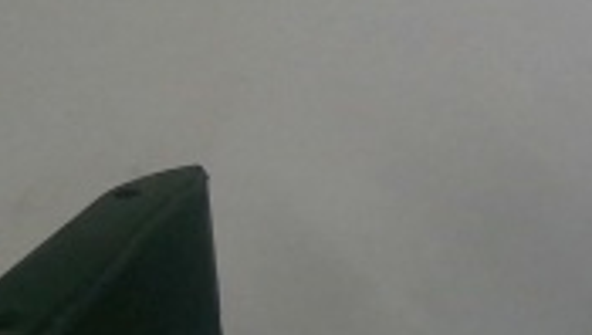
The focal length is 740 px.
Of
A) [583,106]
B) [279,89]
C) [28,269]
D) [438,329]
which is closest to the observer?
[28,269]

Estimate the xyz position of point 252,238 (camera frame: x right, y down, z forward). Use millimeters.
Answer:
(-8, 13, 142)

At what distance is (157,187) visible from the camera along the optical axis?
8.7 cm

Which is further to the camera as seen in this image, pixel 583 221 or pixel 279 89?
pixel 279 89

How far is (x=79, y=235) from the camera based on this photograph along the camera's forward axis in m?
0.078

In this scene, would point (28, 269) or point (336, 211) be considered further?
point (336, 211)

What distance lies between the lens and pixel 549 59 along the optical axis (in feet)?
0.501

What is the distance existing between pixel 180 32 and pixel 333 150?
0.181ft

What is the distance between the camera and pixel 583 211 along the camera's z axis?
5.07 inches

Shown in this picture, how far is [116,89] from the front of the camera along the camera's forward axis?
0.175 meters

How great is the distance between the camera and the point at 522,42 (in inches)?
6.20

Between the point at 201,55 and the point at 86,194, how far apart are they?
4.1 cm

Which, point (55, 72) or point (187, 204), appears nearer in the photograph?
point (187, 204)

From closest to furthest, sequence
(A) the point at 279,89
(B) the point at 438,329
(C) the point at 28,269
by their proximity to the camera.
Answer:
(C) the point at 28,269
(B) the point at 438,329
(A) the point at 279,89

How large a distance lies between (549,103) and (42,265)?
106 mm

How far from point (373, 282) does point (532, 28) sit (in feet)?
0.233

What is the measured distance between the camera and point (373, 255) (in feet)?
0.438

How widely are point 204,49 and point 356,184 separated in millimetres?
56

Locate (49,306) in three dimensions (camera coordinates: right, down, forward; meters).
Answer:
(-0.020, 0.011, 0.066)

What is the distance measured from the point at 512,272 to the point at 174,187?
0.066 m

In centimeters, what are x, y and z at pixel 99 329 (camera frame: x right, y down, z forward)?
(-1.7, 1.4, 6.9)

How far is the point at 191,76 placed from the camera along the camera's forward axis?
0.567ft

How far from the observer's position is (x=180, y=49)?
17.9cm
